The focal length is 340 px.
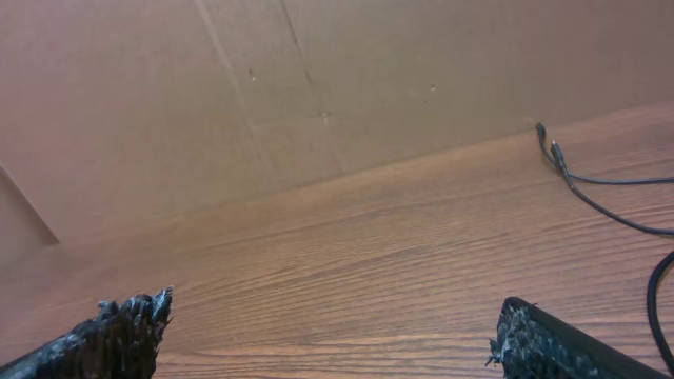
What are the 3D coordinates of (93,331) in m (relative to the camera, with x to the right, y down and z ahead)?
(-0.049, 0.029, 0.068)

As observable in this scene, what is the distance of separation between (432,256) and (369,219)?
129mm

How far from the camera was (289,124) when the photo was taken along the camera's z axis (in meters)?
0.637

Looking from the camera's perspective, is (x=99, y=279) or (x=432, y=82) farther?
(x=99, y=279)

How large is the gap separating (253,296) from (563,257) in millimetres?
340

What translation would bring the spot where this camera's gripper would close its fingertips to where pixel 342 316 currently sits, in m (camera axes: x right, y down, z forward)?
(0.009, 0.096, 0.250)

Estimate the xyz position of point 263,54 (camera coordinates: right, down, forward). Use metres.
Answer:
(-0.121, -0.229, 0.586)

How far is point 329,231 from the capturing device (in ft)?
1.635

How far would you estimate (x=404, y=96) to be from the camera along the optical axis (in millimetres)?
574

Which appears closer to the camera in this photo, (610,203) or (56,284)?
(610,203)

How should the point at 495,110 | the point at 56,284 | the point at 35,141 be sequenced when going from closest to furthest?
the point at 495,110, the point at 56,284, the point at 35,141

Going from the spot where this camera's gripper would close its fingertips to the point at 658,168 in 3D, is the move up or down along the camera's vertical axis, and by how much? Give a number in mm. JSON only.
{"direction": "up", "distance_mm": 55}

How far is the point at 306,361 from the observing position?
31.1 centimetres

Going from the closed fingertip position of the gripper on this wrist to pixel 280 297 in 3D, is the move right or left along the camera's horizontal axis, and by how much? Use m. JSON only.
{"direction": "left", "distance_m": 0.063}

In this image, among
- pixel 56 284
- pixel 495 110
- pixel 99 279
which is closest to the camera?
pixel 495 110

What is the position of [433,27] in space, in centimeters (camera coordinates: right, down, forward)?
(15.2, -24.4, 51.9)

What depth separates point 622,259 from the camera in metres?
0.292

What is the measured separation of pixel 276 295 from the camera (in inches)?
16.14

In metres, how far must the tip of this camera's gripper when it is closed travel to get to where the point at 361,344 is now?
0.239

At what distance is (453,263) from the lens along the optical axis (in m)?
0.357

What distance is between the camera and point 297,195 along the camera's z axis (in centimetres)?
65.1

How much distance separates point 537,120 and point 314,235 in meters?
0.404

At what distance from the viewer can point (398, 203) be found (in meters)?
0.499

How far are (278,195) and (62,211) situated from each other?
613mm

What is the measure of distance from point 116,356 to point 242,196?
0.673 meters

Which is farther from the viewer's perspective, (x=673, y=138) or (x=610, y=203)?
(x=673, y=138)

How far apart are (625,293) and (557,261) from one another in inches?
2.14
